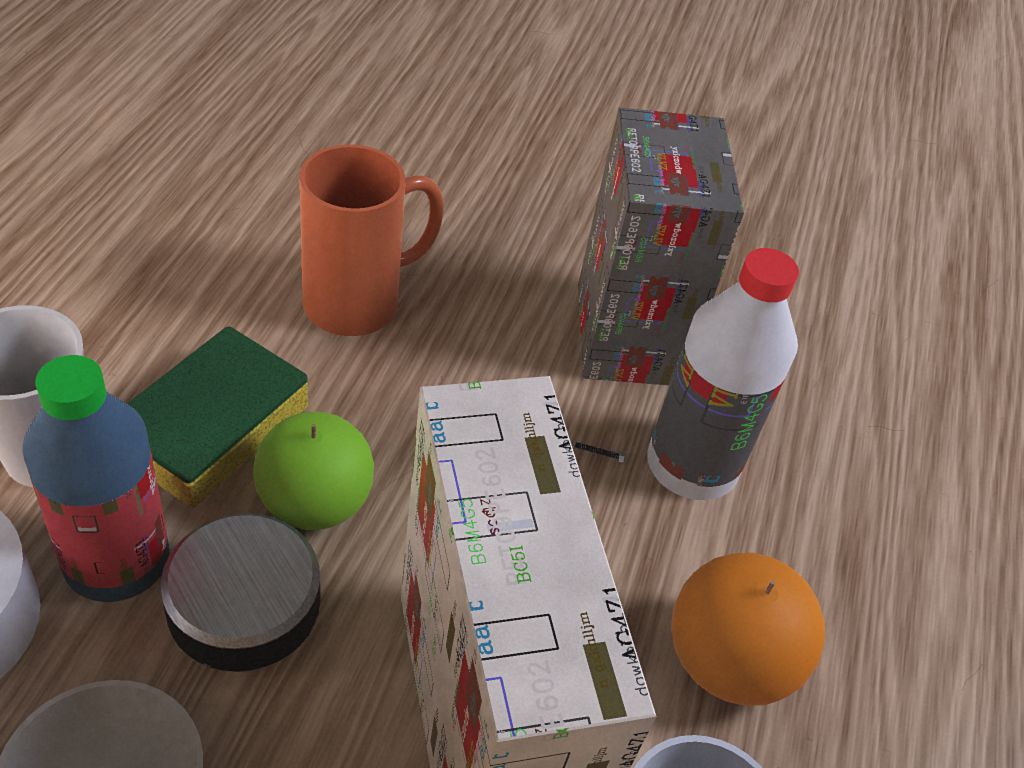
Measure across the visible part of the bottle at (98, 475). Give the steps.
True span ~ 5.8 cm
Endpoints: (36, 496), (151, 458)
Span in the image = sqrt((151 - 36)**2 + (496 - 458)**2) = 121 px
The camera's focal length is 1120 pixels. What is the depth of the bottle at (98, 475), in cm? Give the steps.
Distance = focal length * true span / span in the image = 1120 * 5.8 / 121 = 53.7 cm
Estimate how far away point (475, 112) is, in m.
0.976
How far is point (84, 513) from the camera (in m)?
0.566
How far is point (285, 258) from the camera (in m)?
0.829
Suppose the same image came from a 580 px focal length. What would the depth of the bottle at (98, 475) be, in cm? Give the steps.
Distance = focal length * true span / span in the image = 580 * 5.8 / 121 = 27.8 cm
